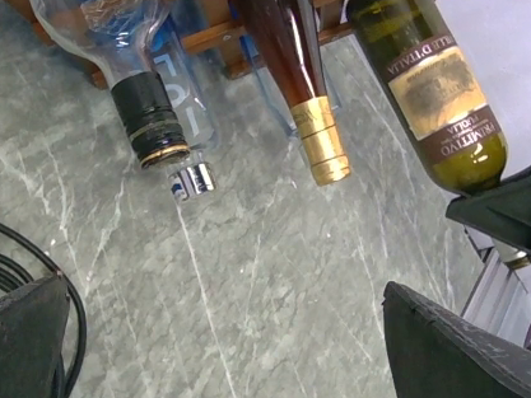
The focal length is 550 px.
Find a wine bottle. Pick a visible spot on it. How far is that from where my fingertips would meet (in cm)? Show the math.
Where the fingertips would meet: at (223, 293), depth ~ 14.9 cm
Wine bottle: at (403, 33), depth ~ 48.1 cm
Ahead = object depth - fingertip depth = 48.1 - 14.9 = 33.2 cm
Right of the fingertips ~ 14.4 cm
Down from the fingertips ~ -18.9 cm
Straight-line distance = sqrt(ahead**2 + right**2 + down**2) = sqrt(33.2**2 + 14.4**2 + (-18.9)**2) = 40.8 cm
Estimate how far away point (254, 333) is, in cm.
49.5
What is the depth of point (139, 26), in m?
0.296
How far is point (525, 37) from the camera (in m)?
0.674
